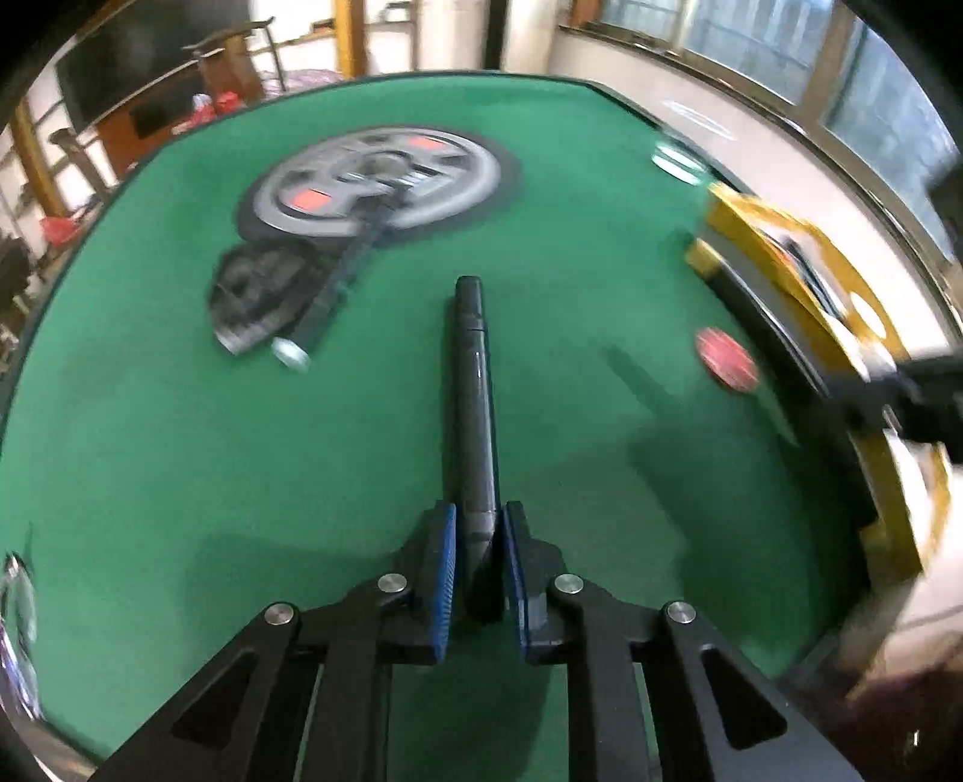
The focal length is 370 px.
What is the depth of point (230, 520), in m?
0.12
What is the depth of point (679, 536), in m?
0.13
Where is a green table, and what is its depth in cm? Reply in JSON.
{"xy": [180, 452], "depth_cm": 13.1}
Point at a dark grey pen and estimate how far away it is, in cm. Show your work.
Location: (473, 385)
Edge pixels: (457, 450), (496, 448)
Apparent size = √((496 - 457)² + (450 - 448)²) = 39 px
Real size ≈ 1.4 cm
Distance from the camera = focal length · real size / apparent size = 370 · 1.4 / 39 = 13.3 cm
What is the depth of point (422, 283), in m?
0.18
